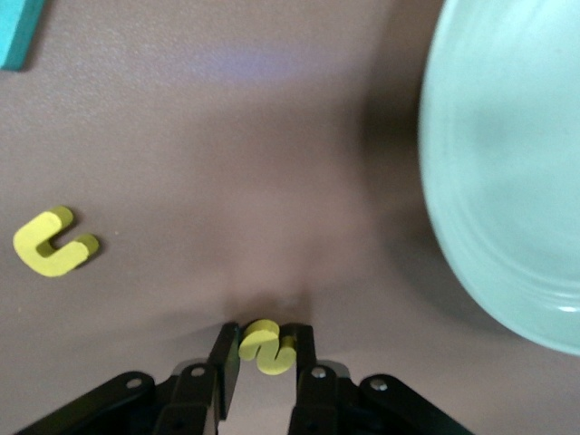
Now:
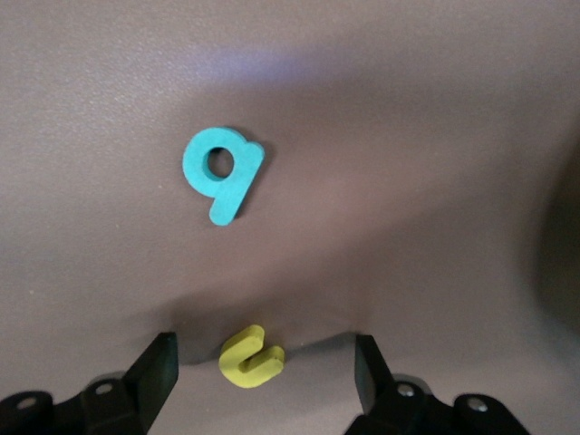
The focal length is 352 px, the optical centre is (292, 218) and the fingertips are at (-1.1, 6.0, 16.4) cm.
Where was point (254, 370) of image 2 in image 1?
[55, 255]
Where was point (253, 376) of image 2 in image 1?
[55, 262]
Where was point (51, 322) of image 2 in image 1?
out of view
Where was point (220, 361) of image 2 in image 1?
[15, 240]
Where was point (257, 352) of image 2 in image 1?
[58, 233]
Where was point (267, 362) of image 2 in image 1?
[70, 246]
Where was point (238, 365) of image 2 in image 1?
[36, 247]
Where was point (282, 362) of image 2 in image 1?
[87, 248]
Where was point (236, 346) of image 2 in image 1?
[32, 224]
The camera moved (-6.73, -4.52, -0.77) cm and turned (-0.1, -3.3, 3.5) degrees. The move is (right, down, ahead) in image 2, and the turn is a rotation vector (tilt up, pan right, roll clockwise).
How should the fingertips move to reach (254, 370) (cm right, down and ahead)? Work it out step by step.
In image 1: (55, 255)
Lens distortion: small
Without the rotation = (55, 255) rotated by (0.1, 3.3, -3.5) degrees = (86, 266)
Parallax in x = 86 - 254 = -168 px
Pixels from centre = 86 - 292 = -206 px
Depth = (focal length × move right - pixels from centre × move ahead) / parallax = (352 × (-6.73) - (-206) × (-0.77)) / (-168) = (-2368.96 - 158.62) / (-168) = -2527.58 / (-168) = 15.0 cm
Right of the camera = (x - centre x) × depth / focal length = (254 - 292) × 15.0 / 352 = -1.6 cm
Down from the camera = (y - centre y) × depth / focal length = (370 - 218) × 15.0 / 352 = 6.5 cm
Offset = (right, down, depth) - fingertips = (-1.6, 6.5, 15.0) - (-1.1, 6.0, 16.4) = (-0.5, 0.5, -1.4) cm
Would closing now pinch that exact spot? yes
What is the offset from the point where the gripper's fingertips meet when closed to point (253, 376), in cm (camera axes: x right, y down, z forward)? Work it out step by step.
In image 1: (55, 262)
Lens distortion: small
Without the rotation = (55, 262) rotated by (0.1, 3.3, -3.5) degrees = (86, 273)
Parallax in x = 86 - 253 = -167 px
Pixels from centre = 86 - 292 = -206 px
Depth = (focal length × move right - pixels from centre × move ahead) / parallax = (352 × (-6.73) - (-206) × (-0.77)) / (-167) = (-2368.96 - 158.62) / (-167) = -2527.58 / (-167) = 15.1 cm
Right of the camera = (x - centre x) × depth / focal length = (253 - 292) × 15.1 / 352 = -1.7 cm
Down from the camera = (y - centre y) × depth / focal length = (376 - 218) × 15.1 / 352 = 6.8 cm
Offset = (right, down, depth) - fingertips = (-1.7, 6.8, 15.1) - (-1.1, 6.0, 16.4) = (-0.6, 0.8, -1.3) cm
Would closing now pinch that exact spot? yes
